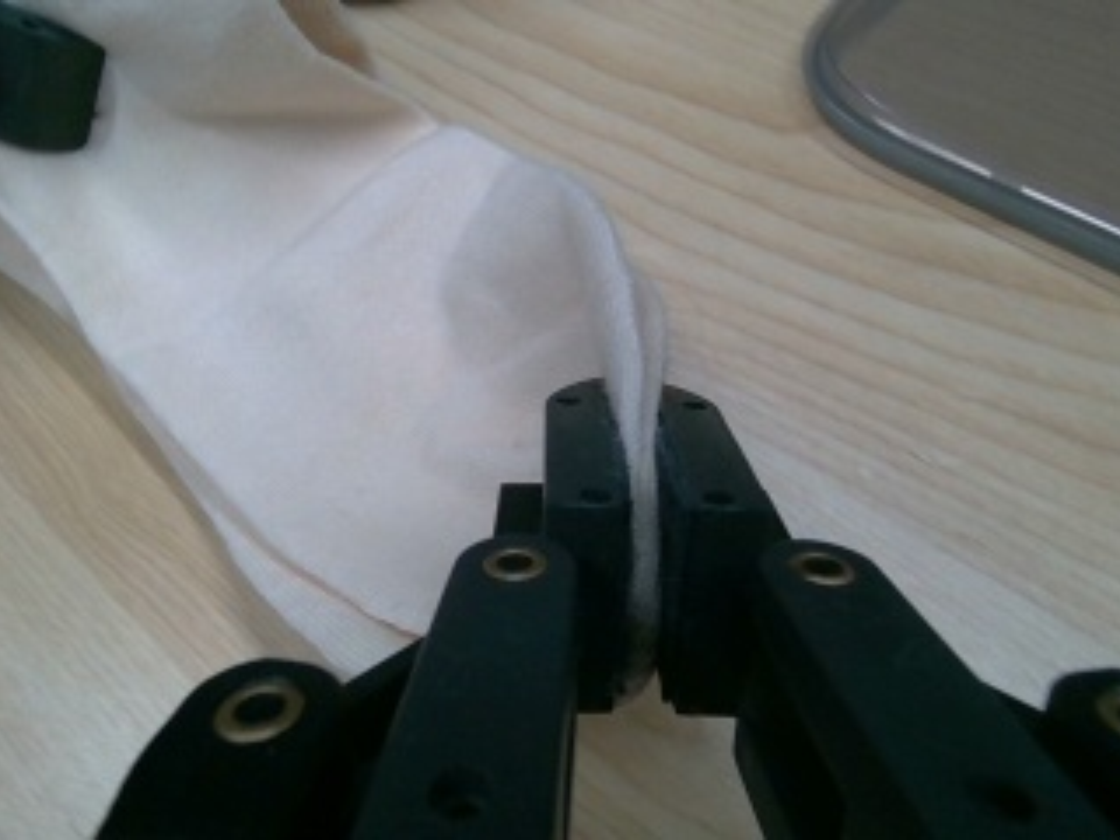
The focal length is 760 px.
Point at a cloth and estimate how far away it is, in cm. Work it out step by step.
Position in the image: (337, 281)
Edges: (175, 470), (541, 165)
Size in the image = sqrt((541 - 175)**2 + (470 - 165)**2) = 476 px
True size ~ 8.3 cm
Depth = focal length * true size / size in the image = 760 * 8.3 / 476 = 13.3 cm
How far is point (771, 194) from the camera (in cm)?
16.4
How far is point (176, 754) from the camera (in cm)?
5.1
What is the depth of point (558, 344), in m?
0.120
